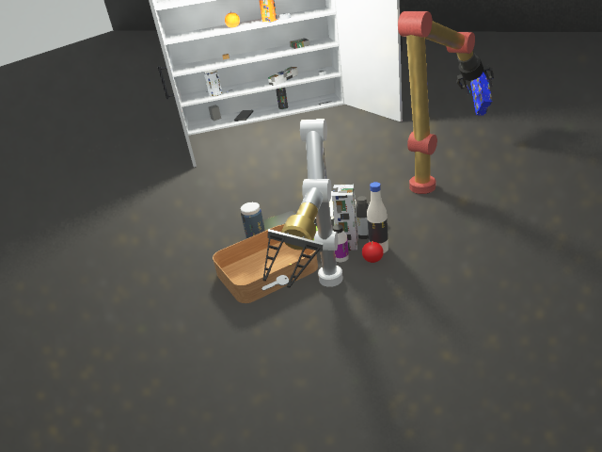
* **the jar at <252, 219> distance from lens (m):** 1.67
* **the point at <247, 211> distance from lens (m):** 1.66
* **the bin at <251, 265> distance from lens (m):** 1.63
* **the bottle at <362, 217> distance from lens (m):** 1.63
